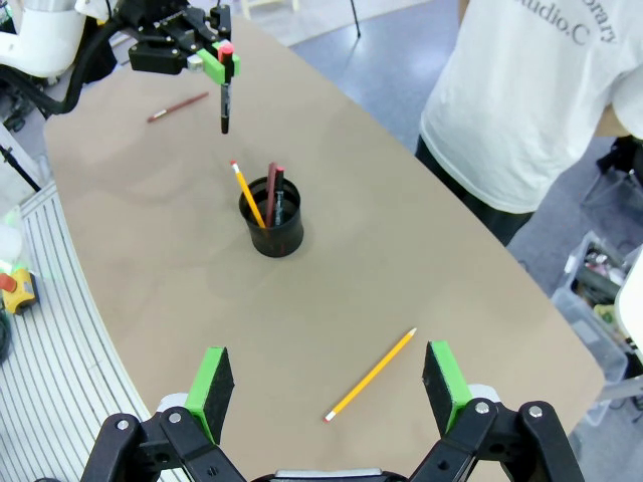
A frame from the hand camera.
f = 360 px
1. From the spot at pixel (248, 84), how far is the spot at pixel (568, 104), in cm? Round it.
62 cm
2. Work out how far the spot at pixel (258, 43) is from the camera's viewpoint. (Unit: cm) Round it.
77 cm
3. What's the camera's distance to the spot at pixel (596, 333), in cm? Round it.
129 cm
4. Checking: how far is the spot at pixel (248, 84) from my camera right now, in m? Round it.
0.71 m
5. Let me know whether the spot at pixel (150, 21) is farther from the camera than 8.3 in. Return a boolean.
True
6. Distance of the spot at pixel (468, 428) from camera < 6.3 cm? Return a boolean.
False
